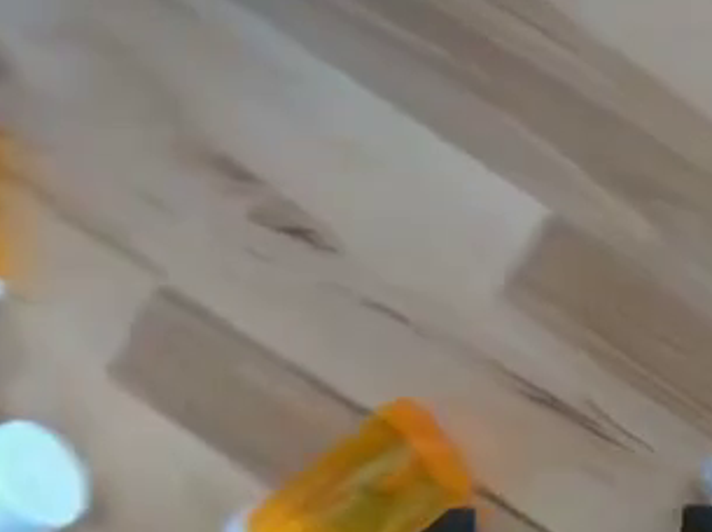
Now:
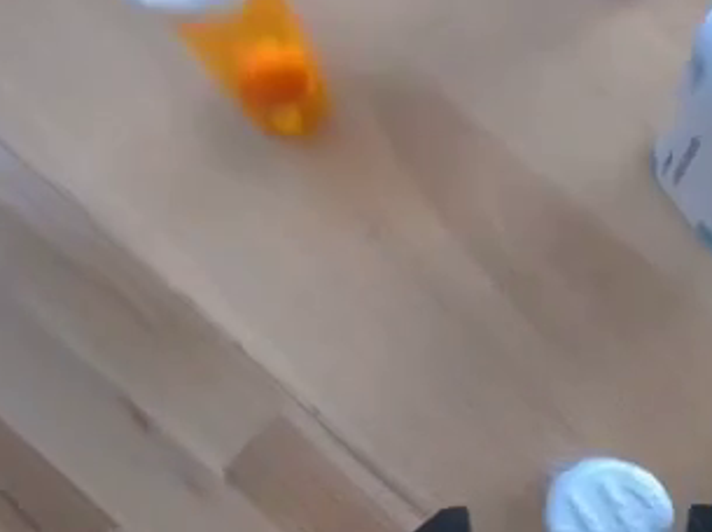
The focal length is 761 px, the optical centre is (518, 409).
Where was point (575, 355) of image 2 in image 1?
out of view
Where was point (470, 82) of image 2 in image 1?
out of view
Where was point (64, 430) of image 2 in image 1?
out of view
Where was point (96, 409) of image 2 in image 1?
out of view
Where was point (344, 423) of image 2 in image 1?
out of view
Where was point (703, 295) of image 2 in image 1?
out of view
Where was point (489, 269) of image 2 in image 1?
out of view
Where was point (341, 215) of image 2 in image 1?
out of view
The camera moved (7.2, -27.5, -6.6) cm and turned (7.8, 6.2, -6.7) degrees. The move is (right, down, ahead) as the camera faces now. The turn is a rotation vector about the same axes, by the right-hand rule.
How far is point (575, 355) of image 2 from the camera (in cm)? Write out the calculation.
Same point in image 1: out of view, so can't triangulate
Depth by eye ≈ 18.2 cm
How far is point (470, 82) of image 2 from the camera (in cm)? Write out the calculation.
Same point in image 1: out of view, so can't triangulate
Depth by eye ≈ 18.5 cm
